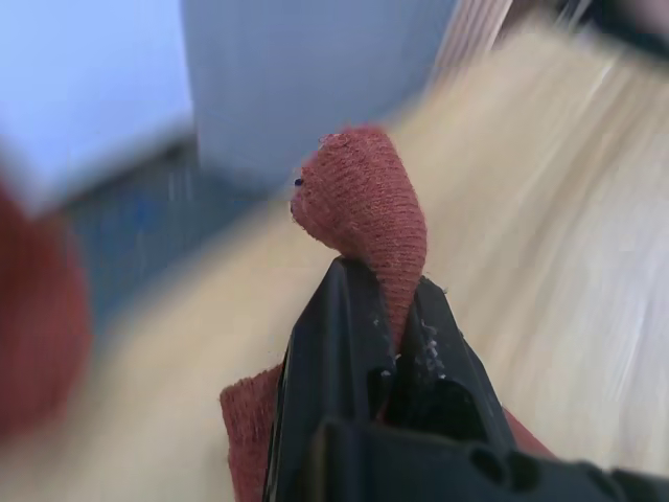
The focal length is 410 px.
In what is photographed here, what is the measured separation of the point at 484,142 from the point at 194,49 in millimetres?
827

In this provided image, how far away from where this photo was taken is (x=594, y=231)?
0.743ft

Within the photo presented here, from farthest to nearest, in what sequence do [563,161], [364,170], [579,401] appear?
[563,161], [579,401], [364,170]

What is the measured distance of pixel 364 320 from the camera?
6.6 centimetres

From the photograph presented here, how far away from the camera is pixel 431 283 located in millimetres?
78

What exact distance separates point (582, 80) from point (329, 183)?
0.339 m

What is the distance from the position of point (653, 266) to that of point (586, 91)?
17.4 centimetres

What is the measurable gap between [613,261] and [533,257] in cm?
3.9

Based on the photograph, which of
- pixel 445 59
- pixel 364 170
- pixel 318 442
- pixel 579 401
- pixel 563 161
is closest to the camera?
pixel 318 442

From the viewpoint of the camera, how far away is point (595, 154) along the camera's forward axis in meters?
0.270

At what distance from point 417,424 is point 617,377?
15.3cm

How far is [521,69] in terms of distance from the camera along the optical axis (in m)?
0.351

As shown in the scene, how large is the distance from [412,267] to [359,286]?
0.036 feet

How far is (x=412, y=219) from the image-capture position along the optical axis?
0.254 feet

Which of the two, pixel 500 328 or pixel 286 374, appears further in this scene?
pixel 500 328

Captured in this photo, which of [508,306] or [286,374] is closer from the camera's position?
[286,374]

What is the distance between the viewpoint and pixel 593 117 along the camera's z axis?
0.961ft

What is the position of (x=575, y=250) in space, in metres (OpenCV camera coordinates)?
(0.129, 0.001, 0.219)

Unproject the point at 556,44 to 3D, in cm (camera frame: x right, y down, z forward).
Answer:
(19.9, -18.4, 36.5)

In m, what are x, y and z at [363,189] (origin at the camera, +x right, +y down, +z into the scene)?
(0.005, -0.011, 0.078)

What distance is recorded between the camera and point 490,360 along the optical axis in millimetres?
184

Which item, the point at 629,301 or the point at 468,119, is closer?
the point at 629,301

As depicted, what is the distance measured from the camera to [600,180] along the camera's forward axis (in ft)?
0.832
